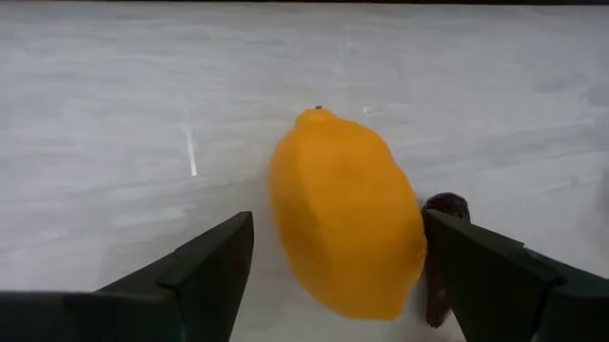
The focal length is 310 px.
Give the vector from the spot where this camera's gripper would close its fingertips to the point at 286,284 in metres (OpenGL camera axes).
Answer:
(-0.018, -0.026, -0.017)

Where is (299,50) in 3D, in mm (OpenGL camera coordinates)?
(-4, 57, -143)

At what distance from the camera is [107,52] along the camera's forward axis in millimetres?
122

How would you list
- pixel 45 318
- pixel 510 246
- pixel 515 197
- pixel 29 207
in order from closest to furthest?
pixel 45 318 < pixel 510 246 < pixel 29 207 < pixel 515 197

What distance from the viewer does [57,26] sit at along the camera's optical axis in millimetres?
119

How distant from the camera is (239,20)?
0.138 m

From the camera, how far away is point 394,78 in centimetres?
15.3

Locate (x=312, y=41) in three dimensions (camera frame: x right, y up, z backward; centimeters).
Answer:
(0.3, 6.3, -14.5)

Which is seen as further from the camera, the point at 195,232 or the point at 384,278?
the point at 195,232

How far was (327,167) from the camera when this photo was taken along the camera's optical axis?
0.319 ft

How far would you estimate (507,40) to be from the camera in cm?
17.6

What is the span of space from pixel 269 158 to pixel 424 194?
7.6 cm

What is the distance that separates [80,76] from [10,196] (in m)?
0.050

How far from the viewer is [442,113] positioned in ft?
0.517

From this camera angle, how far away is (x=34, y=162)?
11.1 cm

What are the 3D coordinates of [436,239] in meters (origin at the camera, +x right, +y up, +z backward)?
(0.039, -0.020, -0.094)

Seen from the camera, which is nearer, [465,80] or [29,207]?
[29,207]

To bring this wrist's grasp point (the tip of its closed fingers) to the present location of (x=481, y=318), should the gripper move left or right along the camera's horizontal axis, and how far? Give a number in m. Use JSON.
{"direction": "right", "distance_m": 0.032}

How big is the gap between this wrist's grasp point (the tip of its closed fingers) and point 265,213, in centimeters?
3.3

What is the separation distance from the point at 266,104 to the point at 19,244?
104 millimetres

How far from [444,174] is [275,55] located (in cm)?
10.0

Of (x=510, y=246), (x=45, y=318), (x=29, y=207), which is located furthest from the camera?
(x=29, y=207)

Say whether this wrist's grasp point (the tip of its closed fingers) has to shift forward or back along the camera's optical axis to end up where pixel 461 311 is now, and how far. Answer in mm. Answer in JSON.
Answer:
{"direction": "back", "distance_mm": 27}

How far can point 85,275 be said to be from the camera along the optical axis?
4.32 inches

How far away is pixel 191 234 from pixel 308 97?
7.7cm

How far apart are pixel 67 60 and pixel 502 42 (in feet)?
0.705

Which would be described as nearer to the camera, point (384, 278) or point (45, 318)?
point (45, 318)
